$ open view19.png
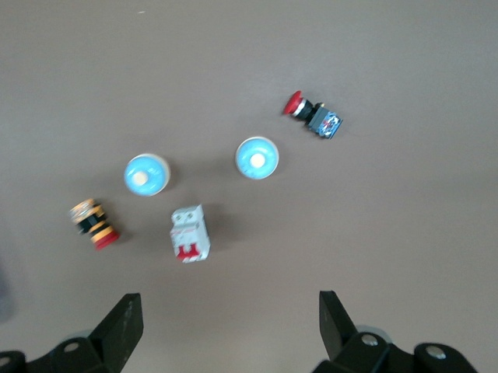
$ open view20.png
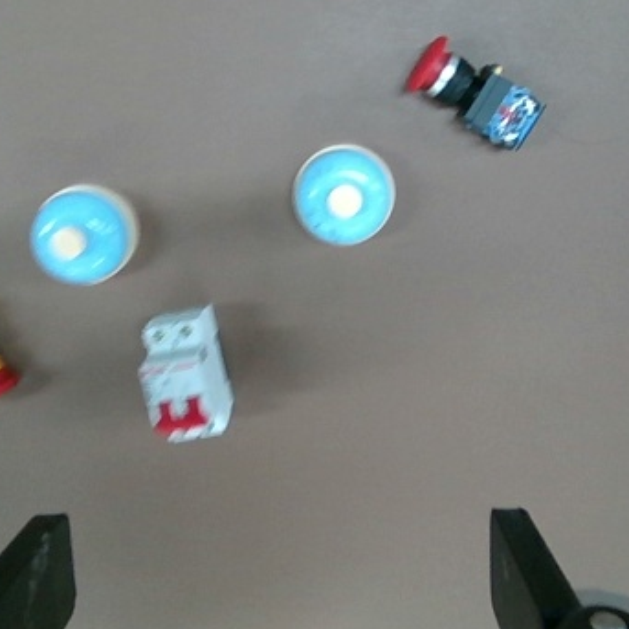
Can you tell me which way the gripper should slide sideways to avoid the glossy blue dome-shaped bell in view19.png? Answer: right
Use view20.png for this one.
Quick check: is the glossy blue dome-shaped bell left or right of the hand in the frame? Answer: left
